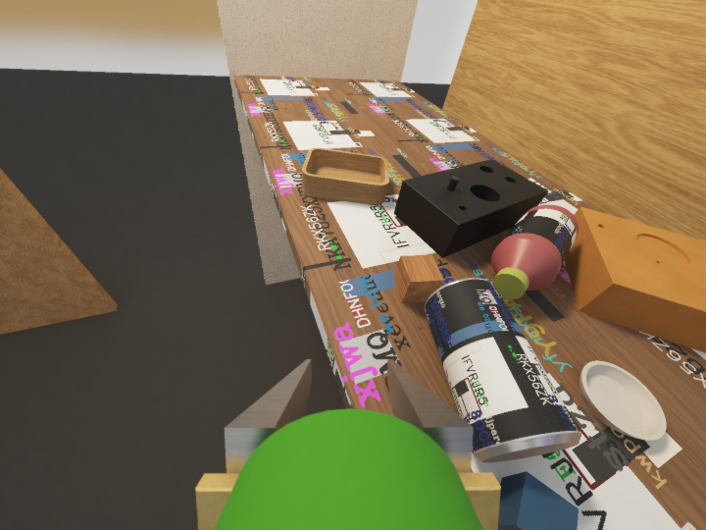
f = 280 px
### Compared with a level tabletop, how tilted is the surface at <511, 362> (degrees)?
10

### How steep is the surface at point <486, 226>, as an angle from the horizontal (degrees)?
90

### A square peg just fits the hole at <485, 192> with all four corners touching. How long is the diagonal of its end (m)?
0.039

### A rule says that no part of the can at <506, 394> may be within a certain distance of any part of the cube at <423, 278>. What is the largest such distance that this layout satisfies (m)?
0.019

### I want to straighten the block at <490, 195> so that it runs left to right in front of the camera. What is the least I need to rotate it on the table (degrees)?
32

